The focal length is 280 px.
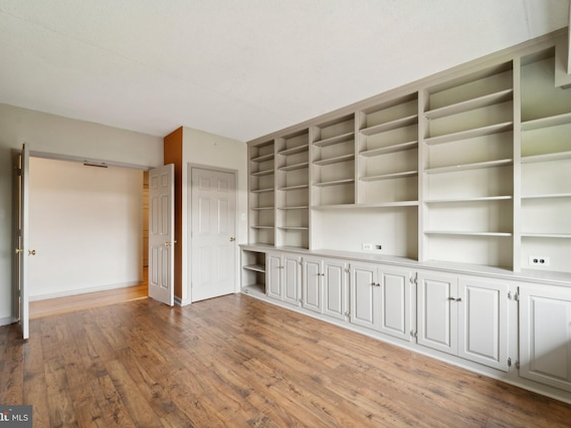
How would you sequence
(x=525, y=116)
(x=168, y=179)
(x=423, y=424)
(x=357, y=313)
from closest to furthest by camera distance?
(x=423, y=424) → (x=525, y=116) → (x=357, y=313) → (x=168, y=179)

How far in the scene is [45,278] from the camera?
4.59 meters

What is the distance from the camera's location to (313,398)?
2056 millimetres

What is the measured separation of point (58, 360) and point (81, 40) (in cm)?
283

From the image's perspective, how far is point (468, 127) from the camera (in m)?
2.83

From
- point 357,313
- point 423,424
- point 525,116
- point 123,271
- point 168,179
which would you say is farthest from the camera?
point 123,271

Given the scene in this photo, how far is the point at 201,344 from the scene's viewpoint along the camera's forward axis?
2926 millimetres

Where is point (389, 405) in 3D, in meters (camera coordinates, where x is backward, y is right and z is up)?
(-1.98, 0.75, -1.38)

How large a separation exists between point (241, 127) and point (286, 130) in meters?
0.69

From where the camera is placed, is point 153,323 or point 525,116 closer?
point 525,116

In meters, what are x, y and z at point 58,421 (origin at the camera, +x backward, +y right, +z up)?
(-1.81, -1.49, -1.37)

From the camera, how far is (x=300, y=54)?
239 centimetres

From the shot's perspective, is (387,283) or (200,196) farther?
(200,196)

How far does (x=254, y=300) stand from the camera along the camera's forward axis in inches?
176

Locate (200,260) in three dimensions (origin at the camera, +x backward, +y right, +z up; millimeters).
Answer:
(-4440, -1375, -754)

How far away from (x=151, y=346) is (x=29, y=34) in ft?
9.59

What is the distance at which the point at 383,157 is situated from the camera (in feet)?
11.4

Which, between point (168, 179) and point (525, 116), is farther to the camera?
point (168, 179)

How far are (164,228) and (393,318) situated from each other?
3.49 metres

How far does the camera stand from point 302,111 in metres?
3.67

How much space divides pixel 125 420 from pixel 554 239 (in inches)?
141

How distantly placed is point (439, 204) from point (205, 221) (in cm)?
336

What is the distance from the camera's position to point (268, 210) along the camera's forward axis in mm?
5116
